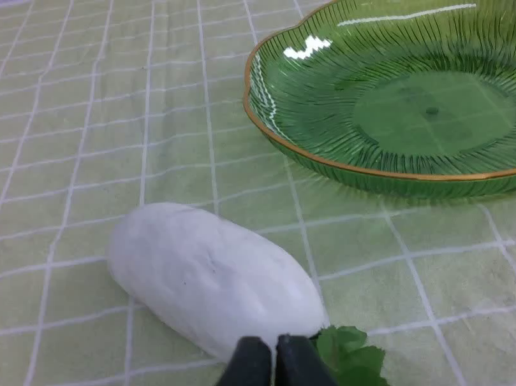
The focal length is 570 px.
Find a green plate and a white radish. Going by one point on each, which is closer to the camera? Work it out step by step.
Green plate: pixel (434, 97), depth ≈ 39.9 cm
White radish: pixel (219, 282), depth ≈ 23.6 cm
Compare the depths: 23.6 < 39.9
Answer: white radish
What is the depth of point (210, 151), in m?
0.393
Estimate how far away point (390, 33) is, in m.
0.429
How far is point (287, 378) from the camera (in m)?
0.097
